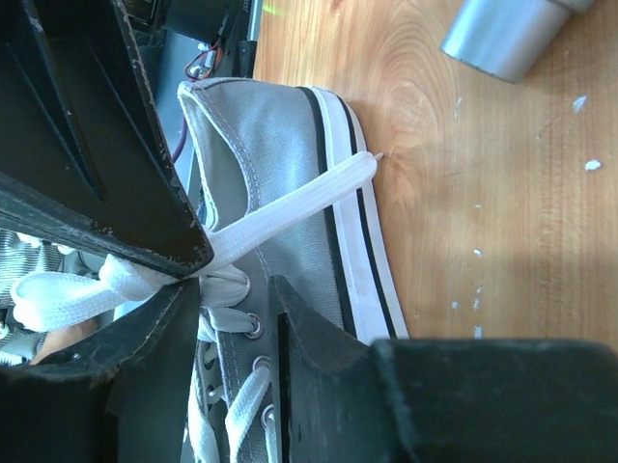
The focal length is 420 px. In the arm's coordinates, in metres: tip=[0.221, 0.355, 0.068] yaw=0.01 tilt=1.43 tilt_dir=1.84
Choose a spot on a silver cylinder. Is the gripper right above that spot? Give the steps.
Silver cylinder: at (509, 34)
Where the gripper would land: (231, 279)
Error right in the picture ≈ 0.092 m
Error up in the picture ≈ 0.047 m
Picture right, in the arm's axes = (cos(yaw), sin(yaw)) = (cos(0.01), sin(0.01)) = (1.000, 0.010)
Picture up, in the arm's axes = (-sin(yaw), cos(yaw)) = (-0.010, 1.000)
Move = error right * picture right + error up * picture up = 0.092 * (1.000, 0.010) + 0.047 * (-0.010, 1.000) = (0.092, 0.048) m
Goal = tip + move = (0.221, 0.355) + (0.092, 0.048) = (0.313, 0.403) m
Length of the move = sqrt(0.092^2 + 0.048^2) = 0.104 m
Lined up (within 0.02 m)? 0.104 >= 0.02, so no
